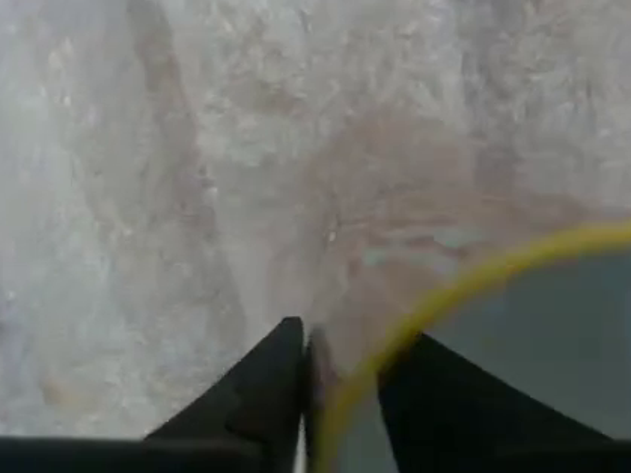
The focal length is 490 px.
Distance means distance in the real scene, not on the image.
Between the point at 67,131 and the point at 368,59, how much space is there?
9.8cm

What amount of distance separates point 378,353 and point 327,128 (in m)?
0.087

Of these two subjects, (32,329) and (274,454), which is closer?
(274,454)

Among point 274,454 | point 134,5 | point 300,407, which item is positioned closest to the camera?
point 274,454

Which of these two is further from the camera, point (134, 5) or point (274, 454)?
point (134, 5)

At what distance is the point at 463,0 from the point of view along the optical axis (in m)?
0.150

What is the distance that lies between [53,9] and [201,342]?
4.58 inches

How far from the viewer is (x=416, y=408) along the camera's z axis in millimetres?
80

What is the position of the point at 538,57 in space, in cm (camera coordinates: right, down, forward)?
(6.8, -5.5, 15.4)

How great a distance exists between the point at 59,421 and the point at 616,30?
0.744 ft

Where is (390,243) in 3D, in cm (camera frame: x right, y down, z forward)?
(2.4, 0.2, 16.2)

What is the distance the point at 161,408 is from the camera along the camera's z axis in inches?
6.92

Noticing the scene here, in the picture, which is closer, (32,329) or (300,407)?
(300,407)

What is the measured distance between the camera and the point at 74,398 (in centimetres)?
17.1

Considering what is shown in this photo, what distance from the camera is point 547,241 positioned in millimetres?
164

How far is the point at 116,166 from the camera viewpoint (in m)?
0.156

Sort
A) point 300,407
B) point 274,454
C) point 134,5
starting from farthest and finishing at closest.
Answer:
point 134,5 > point 300,407 > point 274,454

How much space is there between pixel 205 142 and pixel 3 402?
11.9 cm

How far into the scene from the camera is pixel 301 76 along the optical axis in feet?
0.504

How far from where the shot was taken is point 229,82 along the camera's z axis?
0.502ft

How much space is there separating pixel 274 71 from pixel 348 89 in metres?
0.024

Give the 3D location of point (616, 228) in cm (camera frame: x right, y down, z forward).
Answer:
(10.0, -0.3, 16.6)

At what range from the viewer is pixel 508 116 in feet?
0.517
